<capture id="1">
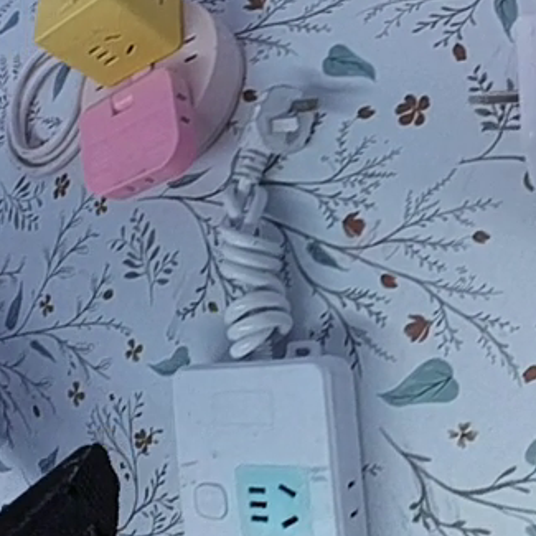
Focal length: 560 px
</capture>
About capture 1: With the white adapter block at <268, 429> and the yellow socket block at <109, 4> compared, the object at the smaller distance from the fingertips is the white adapter block.
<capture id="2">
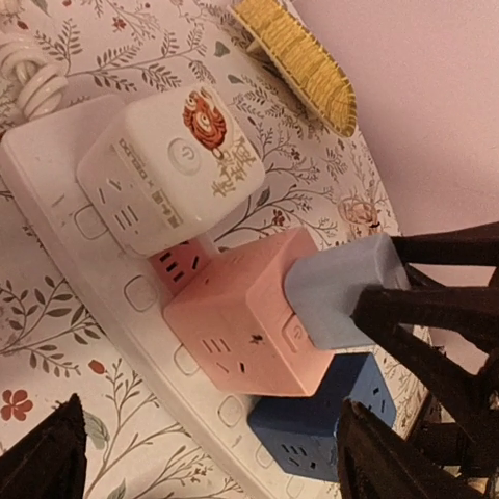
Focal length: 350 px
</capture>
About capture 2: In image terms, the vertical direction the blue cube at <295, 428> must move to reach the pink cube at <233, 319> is up.
